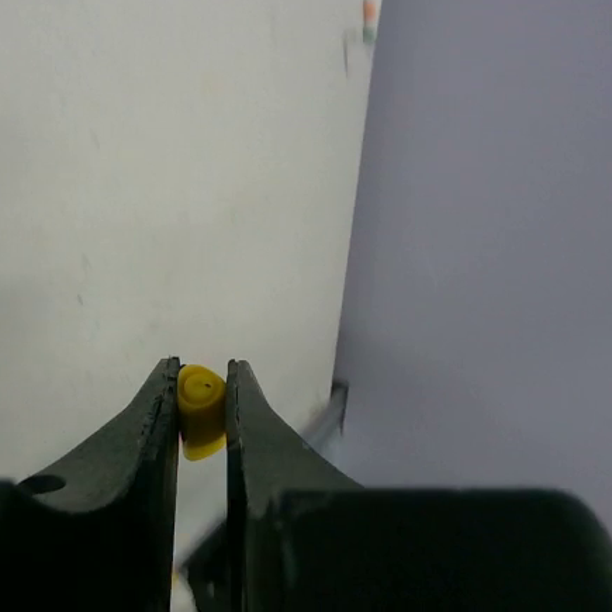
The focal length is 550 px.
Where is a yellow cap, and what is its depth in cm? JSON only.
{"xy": [201, 387], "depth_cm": 13.0}
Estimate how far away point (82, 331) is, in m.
0.303
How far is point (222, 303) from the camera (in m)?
0.437
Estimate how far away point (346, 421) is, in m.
0.808
